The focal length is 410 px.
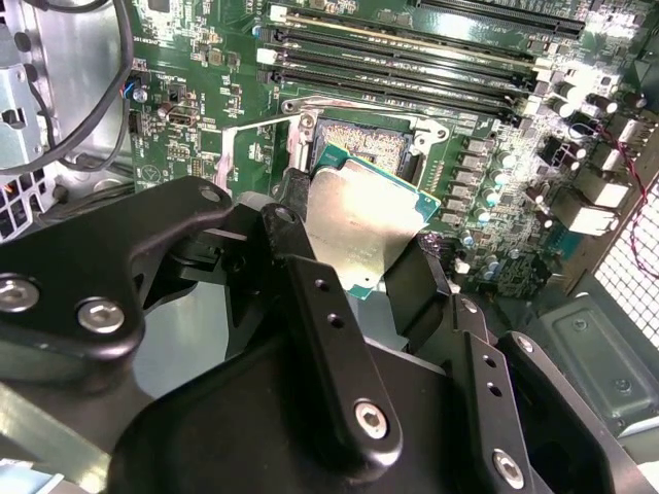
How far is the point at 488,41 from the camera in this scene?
219 mm

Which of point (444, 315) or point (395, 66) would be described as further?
point (395, 66)

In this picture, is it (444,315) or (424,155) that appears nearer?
(444,315)

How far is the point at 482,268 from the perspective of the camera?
12.09 inches

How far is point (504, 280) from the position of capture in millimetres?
315

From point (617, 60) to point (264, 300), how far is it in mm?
249

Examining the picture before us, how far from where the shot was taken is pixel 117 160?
276 mm

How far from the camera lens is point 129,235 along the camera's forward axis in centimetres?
8.2

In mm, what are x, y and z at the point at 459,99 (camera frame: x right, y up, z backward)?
(77, 85, -237)

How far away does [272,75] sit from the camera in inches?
8.65

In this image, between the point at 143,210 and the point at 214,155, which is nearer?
the point at 143,210

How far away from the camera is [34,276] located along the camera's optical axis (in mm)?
64

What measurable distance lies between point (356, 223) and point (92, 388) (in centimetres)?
9.6

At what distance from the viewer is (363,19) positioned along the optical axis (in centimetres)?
21.5

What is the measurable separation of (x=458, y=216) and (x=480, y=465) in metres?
0.23

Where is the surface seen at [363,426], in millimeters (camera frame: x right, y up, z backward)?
(5, -28, -62)

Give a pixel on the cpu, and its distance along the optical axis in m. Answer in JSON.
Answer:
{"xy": [359, 217], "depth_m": 0.139}

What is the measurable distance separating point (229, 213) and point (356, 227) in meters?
0.05
